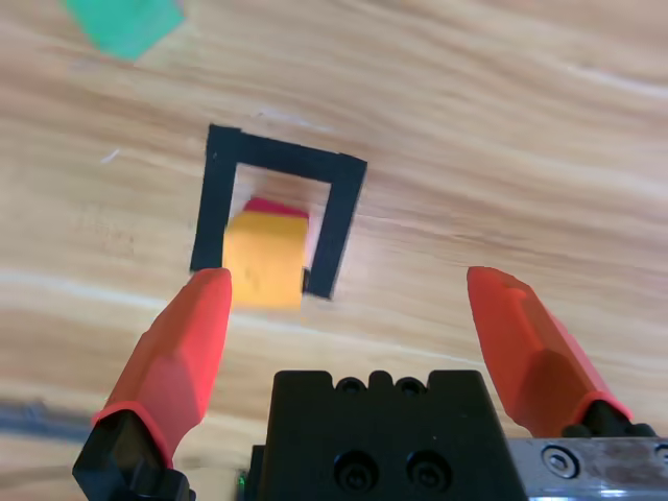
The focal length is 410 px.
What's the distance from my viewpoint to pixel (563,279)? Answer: 303 millimeters
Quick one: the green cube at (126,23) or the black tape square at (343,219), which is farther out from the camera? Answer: The black tape square
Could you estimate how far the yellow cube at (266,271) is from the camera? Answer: 205 millimeters
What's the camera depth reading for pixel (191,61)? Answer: 241 millimeters
